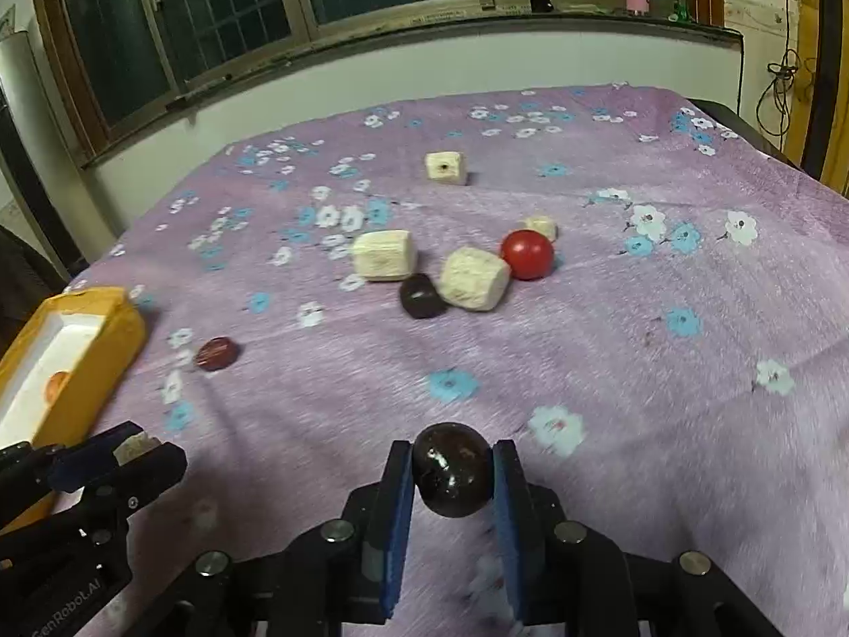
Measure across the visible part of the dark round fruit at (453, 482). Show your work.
Real size ~ 2.7 cm
Endpoints: (453, 422), (453, 518)
Size in pixels = 518 - 422 = 96 px
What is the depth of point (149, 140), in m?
1.20
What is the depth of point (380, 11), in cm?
94.5
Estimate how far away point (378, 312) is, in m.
0.23
